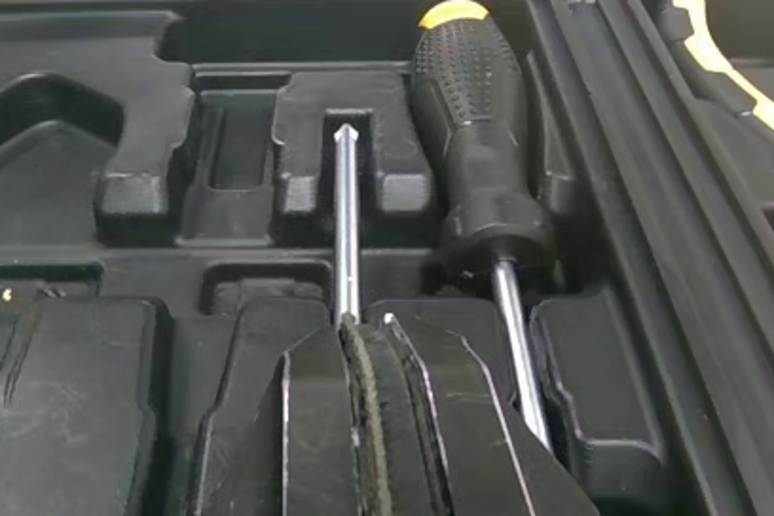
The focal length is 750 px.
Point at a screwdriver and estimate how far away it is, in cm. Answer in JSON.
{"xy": [469, 90], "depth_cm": 15.6}
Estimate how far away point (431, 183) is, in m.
0.146
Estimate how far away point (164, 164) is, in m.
0.150
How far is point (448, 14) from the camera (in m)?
0.177
